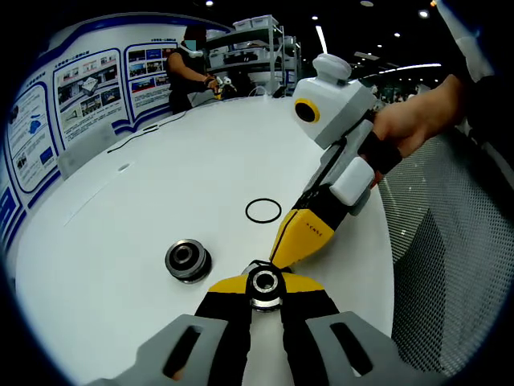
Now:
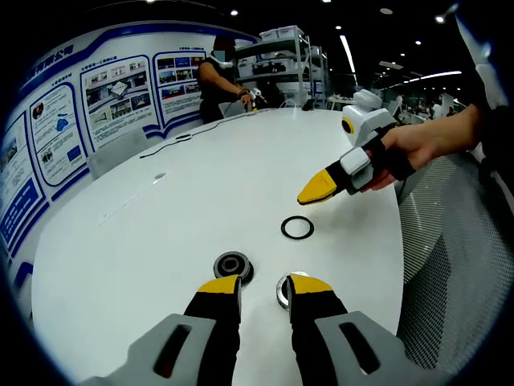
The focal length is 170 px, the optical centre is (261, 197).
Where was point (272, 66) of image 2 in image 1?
[244, 55]
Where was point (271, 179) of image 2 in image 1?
[236, 162]
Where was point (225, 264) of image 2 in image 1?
[177, 254]
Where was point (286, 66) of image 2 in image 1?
[258, 55]
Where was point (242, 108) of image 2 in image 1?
[211, 98]
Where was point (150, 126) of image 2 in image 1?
[120, 121]
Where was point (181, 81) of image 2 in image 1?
[152, 73]
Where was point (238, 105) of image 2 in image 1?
[207, 95]
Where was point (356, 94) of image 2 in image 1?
moved
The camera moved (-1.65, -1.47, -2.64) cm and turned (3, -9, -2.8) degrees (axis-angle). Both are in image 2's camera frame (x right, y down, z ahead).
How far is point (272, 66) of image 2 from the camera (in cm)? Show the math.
Same point in image 1: (244, 55)
Lens distortion: too large to triangulate
Depth by eye ≈ 193.1 cm
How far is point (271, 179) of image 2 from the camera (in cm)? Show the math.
Same point in image 1: (236, 162)
Lens distortion: small
Without the rotation = (236, 162) rotated by (-3, 9, 2.8) degrees = (264, 171)
Shift in y = 171 - 179 = -8 px, too small to triangulate
Depth by eye ≈ 35.9 cm
